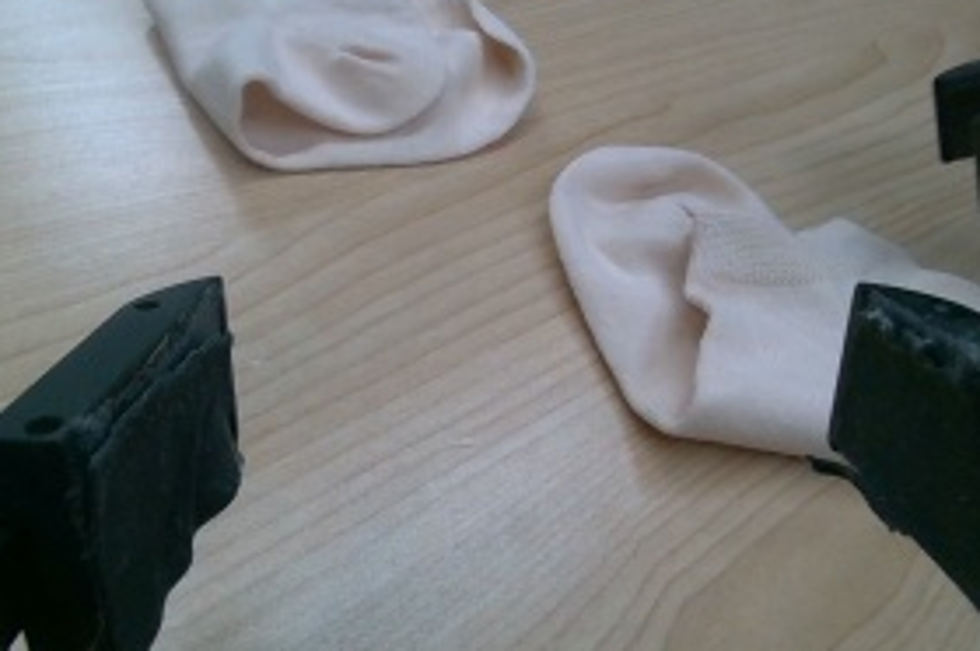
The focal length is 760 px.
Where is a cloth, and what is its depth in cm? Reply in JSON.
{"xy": [341, 75], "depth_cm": 20.6}
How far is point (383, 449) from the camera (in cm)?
14.8
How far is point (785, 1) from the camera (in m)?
0.337
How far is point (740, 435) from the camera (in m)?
0.156
